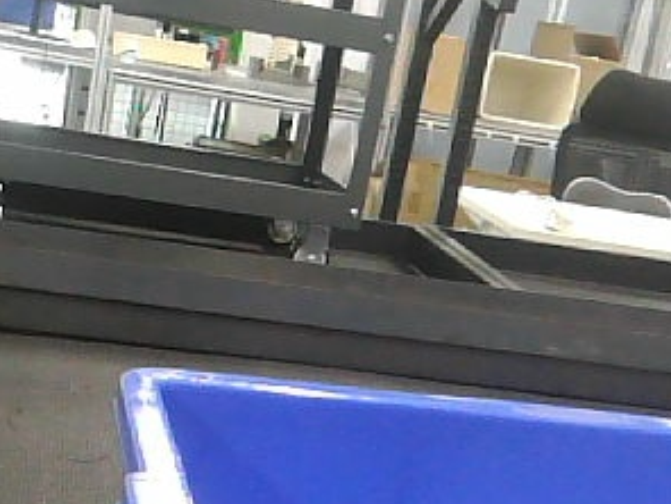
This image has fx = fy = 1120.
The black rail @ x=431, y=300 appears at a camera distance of 114.5 cm.
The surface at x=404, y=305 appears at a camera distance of 111.8 cm.
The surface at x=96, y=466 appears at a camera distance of 79.6 cm.
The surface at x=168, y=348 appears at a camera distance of 108.0 cm.
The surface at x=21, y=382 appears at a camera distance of 92.9 cm.
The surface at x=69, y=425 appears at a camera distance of 85.9 cm.
